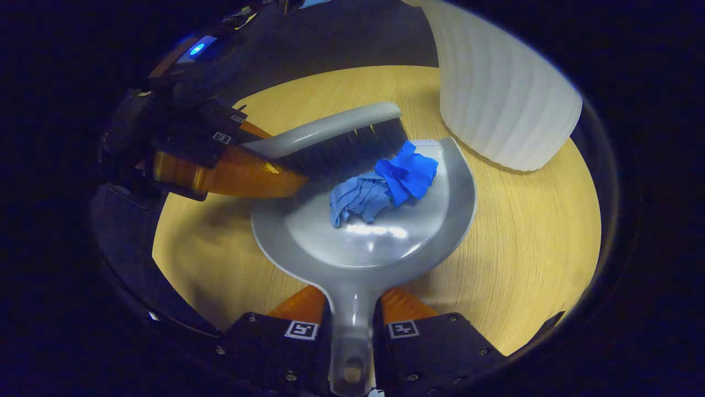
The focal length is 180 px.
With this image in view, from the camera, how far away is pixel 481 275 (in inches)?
4.84

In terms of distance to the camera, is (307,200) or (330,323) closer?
(330,323)

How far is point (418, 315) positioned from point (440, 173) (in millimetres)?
144

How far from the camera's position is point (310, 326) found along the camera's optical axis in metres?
0.07

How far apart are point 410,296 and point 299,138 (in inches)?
5.97

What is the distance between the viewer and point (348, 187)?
16.5 cm

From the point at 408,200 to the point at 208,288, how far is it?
31.0 cm

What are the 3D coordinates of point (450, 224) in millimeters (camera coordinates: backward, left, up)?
(-136, -86, -8)

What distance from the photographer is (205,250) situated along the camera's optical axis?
0.719 feet

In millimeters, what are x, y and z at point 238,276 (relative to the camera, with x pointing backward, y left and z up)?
(-189, 141, -88)

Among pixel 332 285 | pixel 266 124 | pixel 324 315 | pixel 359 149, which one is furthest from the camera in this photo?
pixel 266 124

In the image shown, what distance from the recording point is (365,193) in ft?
0.54

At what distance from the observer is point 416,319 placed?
3.05 inches

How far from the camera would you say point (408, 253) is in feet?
0.47

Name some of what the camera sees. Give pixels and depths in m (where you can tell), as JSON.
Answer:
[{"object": "dustpan", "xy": [363, 231], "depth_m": 0.160}, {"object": "broom", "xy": [330, 138]}]

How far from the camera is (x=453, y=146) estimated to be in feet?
0.48

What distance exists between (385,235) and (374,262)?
0.094 ft

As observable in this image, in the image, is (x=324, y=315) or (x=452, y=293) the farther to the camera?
(x=452, y=293)
